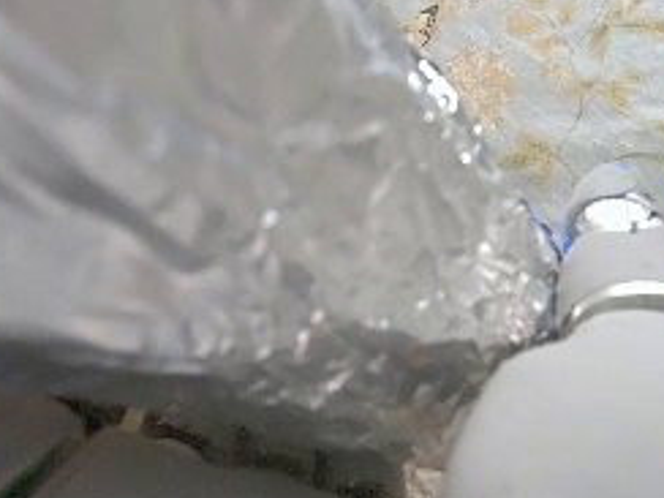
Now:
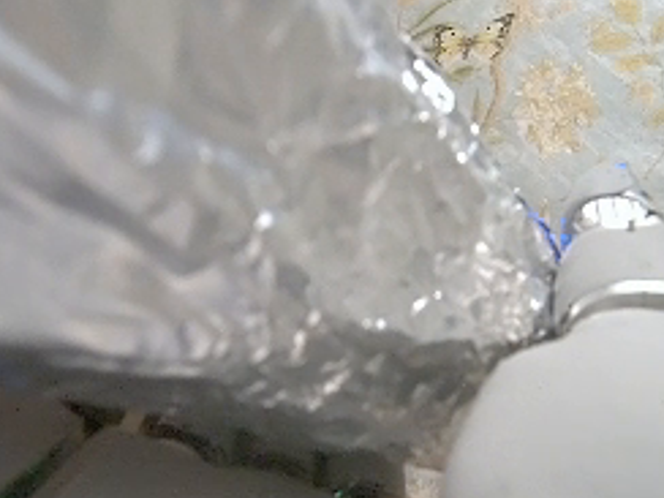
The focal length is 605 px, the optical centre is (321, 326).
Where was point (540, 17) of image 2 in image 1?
[462, 7]
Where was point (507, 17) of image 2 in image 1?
[432, 8]
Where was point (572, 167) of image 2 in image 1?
[497, 141]
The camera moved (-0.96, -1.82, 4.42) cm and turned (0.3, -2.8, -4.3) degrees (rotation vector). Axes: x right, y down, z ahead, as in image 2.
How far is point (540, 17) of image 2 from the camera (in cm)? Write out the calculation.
Match in image 1: (462, 7)
Lens distortion: small, but non-square pixels can throw off triangulation
Depth by eye ≈ 58.5 cm
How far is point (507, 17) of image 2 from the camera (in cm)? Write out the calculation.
Match in image 1: (432, 8)
Lens distortion: small, but non-square pixels can throw off triangulation
Depth by eye ≈ 60.2 cm
